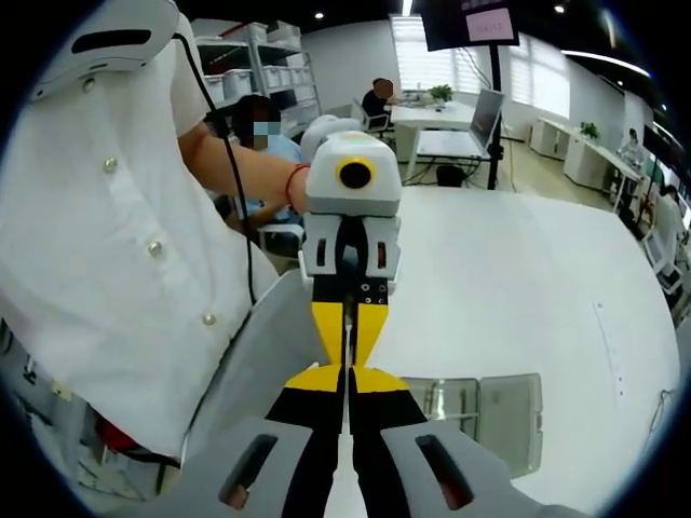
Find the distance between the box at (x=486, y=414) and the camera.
21.7 centimetres.
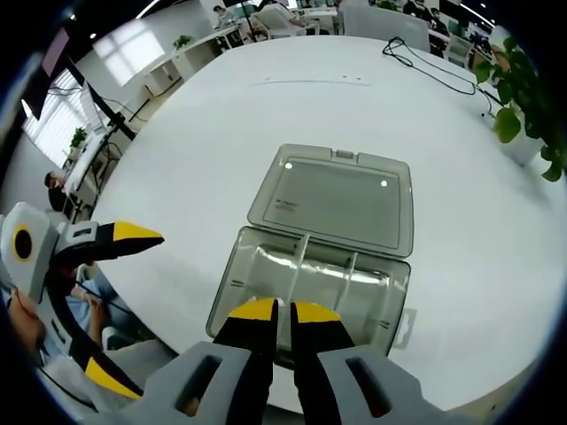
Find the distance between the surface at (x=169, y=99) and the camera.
54.5 centimetres.
